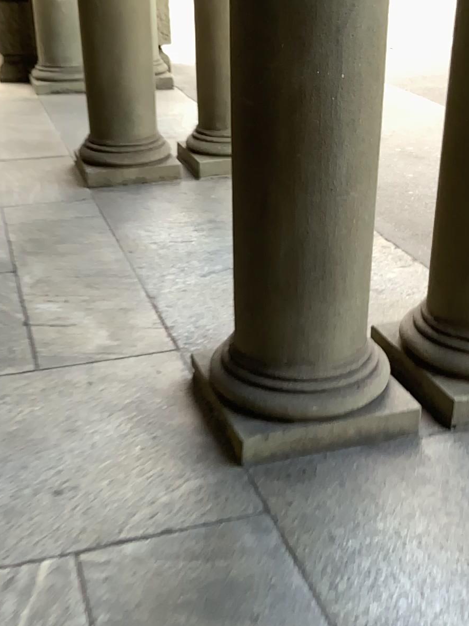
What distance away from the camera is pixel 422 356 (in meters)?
2.73

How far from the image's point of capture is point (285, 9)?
2.05 metres

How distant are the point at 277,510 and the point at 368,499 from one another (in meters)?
0.26

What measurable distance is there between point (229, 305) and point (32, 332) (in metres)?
0.77

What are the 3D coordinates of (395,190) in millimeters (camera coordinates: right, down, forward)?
(886, -671, 4657)

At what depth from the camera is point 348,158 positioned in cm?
221

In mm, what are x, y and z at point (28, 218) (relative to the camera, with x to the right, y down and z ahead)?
(-1086, -498, 4463)

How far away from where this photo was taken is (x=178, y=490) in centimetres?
233

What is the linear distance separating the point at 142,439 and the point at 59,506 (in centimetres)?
38

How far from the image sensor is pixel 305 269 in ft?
7.55

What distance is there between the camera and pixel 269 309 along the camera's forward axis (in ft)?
7.92

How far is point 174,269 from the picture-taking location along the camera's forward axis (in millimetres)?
3811

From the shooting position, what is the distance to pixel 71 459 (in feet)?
8.12

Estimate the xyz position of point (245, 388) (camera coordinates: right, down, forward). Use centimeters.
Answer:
(3, 22, 246)

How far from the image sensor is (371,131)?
222 centimetres
